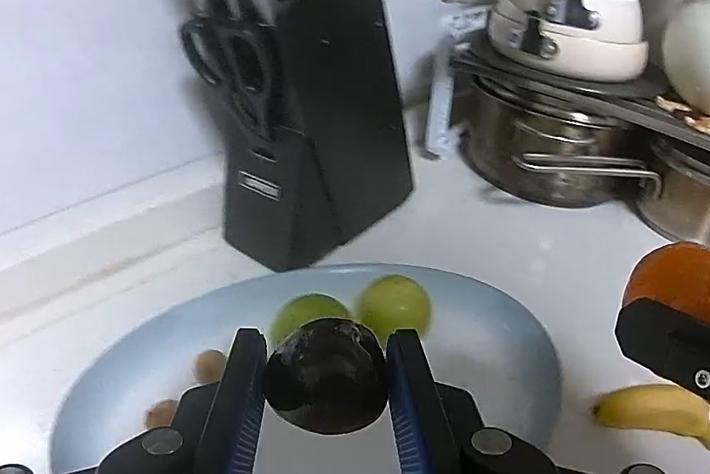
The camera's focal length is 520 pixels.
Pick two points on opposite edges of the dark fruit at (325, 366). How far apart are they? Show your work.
Physical size: about 2.7 cm
Opposite edges: (325, 317), (325, 435)
Size in the image = 435 - 317 = 118 px
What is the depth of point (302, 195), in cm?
37.7
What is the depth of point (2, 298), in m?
0.345
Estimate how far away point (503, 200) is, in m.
0.522
